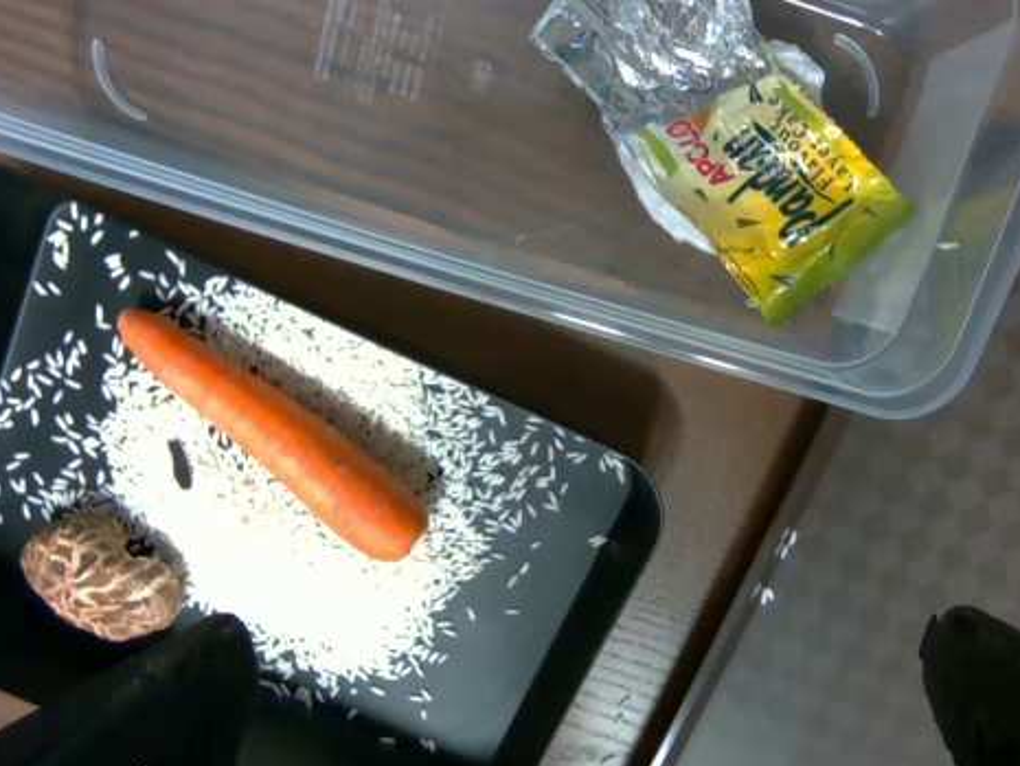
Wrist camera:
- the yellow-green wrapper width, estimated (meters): 0.07
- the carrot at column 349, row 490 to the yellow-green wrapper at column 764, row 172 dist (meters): 0.18
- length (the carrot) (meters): 0.14
